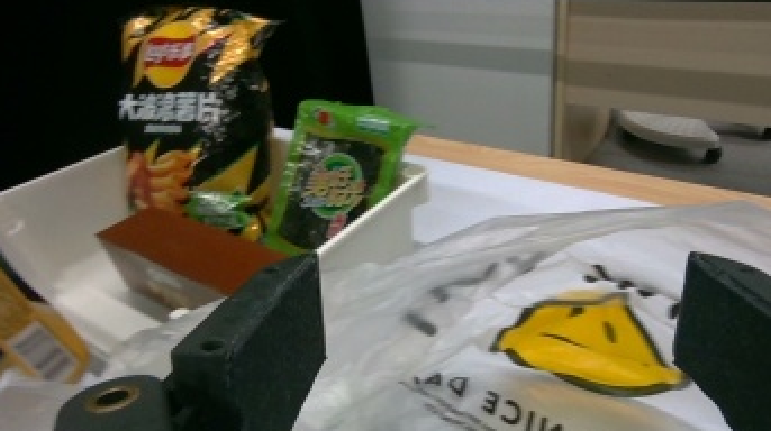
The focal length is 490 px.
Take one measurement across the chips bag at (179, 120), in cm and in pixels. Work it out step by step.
Real size: about 13.0 cm
Opposite edges: (121, 119), (272, 124)
Apparent size = sqrt((272 - 121)^2 + (124 - 119)^2) = 151 px
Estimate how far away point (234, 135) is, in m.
0.388
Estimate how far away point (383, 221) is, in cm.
32.8
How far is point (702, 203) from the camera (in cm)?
47.1
